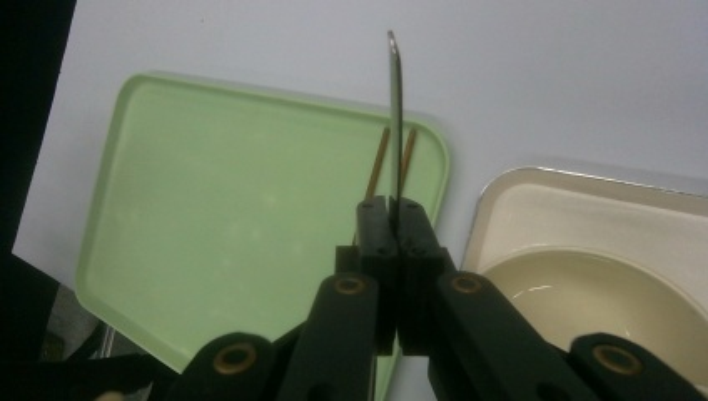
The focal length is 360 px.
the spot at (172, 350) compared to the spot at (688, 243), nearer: the spot at (688, 243)
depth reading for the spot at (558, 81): 23.4 centimetres
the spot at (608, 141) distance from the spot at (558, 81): 4.9 centimetres
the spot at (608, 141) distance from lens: 22.0 centimetres
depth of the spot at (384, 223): 10.0 centimetres
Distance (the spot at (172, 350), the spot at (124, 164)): 21.1 centimetres
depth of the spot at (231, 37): 35.4 centimetres
